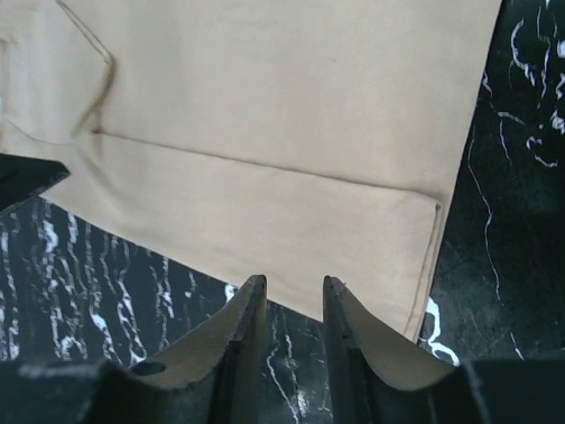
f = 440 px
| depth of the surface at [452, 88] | 29.3 centimeters |
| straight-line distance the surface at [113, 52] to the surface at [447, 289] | 42.7 centimeters |
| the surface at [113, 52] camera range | 49.6 centimeters |
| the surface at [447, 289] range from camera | 29.7 centimeters |
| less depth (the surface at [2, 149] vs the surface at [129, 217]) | The surface at [129, 217] |
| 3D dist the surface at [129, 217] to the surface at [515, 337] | 38.6 centimeters |
